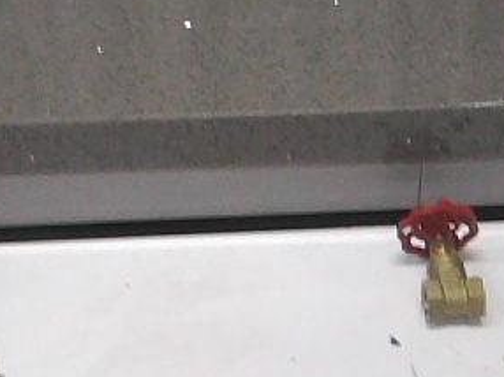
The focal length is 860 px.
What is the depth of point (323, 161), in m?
0.574
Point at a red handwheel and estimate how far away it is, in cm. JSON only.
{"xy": [436, 221], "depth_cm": 54.4}
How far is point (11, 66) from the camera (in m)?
0.627
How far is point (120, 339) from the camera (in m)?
0.516
